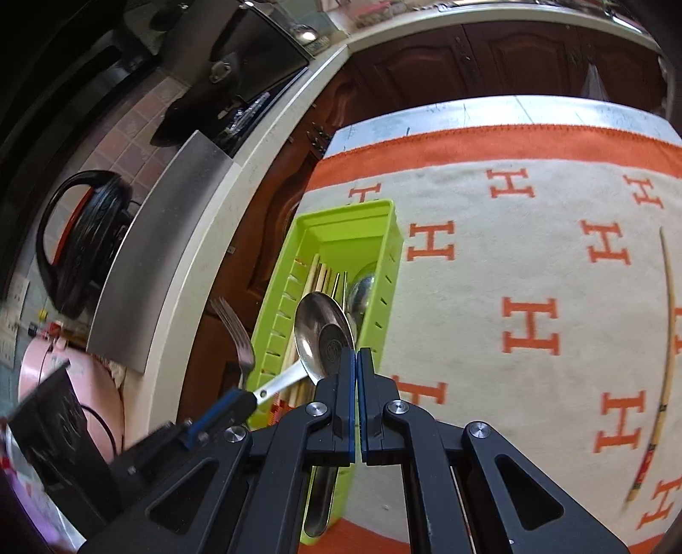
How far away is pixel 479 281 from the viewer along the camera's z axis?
198 millimetres

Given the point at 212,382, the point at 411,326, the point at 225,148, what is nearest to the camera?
the point at 411,326

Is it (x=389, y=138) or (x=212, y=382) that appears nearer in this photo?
(x=212, y=382)

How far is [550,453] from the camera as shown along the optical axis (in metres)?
0.117

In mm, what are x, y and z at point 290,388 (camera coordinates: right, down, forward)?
(-59, 92, 235)

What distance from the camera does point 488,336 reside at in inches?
7.03

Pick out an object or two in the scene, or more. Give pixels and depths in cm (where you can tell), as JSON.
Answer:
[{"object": "full chopstick", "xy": [669, 341]}, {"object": "spoon", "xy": [324, 337], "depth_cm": 13.8}]

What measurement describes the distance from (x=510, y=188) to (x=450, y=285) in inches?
4.87

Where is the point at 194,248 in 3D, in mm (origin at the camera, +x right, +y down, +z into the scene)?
(-197, -55, 281)

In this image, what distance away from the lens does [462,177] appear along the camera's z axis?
247 millimetres

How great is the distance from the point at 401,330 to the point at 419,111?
0.356 meters

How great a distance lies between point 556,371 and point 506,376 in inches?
1.62

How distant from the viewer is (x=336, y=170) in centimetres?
36.2

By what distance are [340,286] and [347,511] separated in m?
0.209

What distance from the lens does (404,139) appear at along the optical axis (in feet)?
1.044

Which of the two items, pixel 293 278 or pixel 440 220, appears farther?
pixel 293 278

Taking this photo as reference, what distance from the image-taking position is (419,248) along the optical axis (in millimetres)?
240

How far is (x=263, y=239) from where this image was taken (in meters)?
0.385
